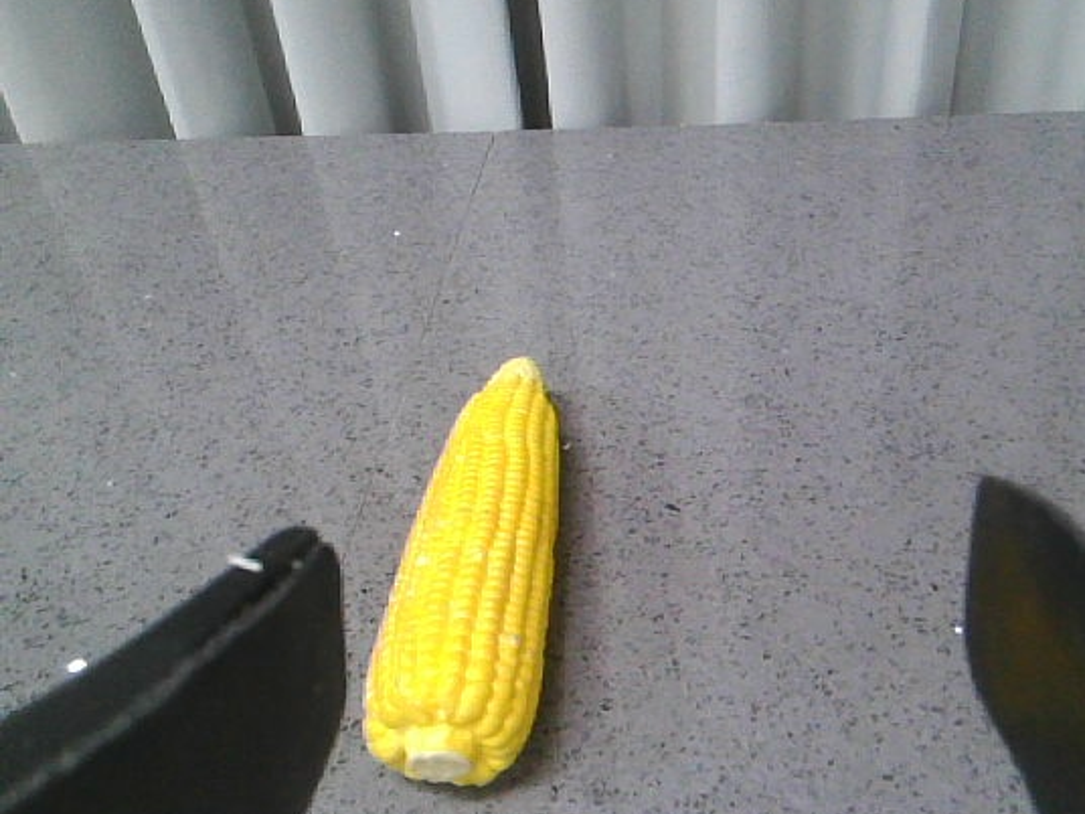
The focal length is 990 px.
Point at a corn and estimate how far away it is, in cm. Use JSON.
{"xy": [456, 665], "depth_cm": 28.0}
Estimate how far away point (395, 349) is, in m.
0.482
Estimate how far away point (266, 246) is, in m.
0.569
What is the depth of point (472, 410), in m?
0.383
